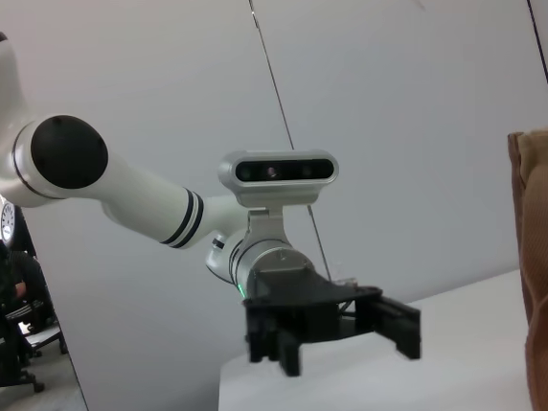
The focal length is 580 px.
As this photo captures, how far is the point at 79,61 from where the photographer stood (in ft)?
2.84

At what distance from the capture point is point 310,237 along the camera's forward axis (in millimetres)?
899

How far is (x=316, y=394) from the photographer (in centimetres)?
65.5

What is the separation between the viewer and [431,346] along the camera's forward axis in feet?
2.27

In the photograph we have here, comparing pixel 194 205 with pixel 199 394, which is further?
pixel 199 394

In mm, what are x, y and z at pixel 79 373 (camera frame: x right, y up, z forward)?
(-284, -246, 860)

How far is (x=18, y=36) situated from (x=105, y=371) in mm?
501

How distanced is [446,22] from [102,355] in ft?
2.37

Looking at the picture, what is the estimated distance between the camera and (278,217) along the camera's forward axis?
1.715 ft

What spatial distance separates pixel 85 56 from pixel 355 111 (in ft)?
1.34

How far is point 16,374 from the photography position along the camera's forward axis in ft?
11.32

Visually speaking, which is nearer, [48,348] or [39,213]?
[39,213]

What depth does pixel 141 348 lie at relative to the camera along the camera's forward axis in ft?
2.84

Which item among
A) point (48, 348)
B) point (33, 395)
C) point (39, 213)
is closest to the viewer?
point (39, 213)

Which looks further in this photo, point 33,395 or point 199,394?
point 33,395

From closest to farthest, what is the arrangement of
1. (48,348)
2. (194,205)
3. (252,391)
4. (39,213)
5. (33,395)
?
(194,205), (252,391), (39,213), (33,395), (48,348)

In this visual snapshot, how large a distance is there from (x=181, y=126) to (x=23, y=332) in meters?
3.22

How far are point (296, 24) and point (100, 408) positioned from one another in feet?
2.11

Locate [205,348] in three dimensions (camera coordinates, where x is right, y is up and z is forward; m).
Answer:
(-0.103, -0.215, 0.874)

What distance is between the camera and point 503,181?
2.972 feet

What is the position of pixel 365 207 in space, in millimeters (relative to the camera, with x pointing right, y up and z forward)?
(142, -3, 899)

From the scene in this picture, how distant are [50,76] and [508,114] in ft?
2.27

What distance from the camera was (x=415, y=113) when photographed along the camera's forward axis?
899mm
